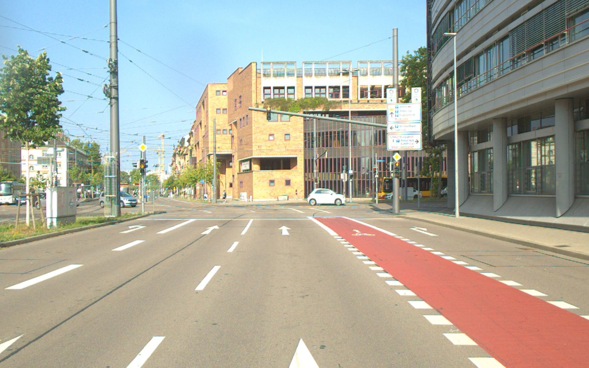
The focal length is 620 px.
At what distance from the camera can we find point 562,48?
20.2 meters

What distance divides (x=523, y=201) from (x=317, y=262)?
15407 mm

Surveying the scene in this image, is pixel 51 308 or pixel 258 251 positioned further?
pixel 258 251

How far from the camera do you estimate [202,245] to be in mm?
17114

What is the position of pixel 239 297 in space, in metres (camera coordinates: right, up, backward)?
(-0.79, -1.55, -8.87)

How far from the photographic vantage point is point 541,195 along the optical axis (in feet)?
80.0

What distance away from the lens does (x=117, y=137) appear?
101ft

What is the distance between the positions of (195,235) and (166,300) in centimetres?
1194

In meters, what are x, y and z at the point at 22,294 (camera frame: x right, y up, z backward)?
(-3.88, -1.51, -8.91)

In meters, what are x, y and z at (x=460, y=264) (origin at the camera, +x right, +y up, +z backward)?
(3.54, -1.63, -13.22)

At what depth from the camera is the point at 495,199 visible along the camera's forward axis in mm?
27554

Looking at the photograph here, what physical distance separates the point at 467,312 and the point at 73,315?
4907mm

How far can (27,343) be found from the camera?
20.4ft

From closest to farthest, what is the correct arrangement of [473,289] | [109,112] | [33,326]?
[33,326]
[473,289]
[109,112]

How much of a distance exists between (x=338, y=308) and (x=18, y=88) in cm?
1560

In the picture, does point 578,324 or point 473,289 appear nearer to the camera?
point 578,324

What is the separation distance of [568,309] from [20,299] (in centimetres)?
745

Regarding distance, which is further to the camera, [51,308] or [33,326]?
[51,308]

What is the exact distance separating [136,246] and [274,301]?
8.83 m

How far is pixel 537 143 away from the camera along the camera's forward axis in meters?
24.7

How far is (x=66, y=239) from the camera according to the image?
18.4 metres

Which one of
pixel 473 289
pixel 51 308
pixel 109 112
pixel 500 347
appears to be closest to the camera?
pixel 500 347

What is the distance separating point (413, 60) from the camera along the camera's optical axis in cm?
5903
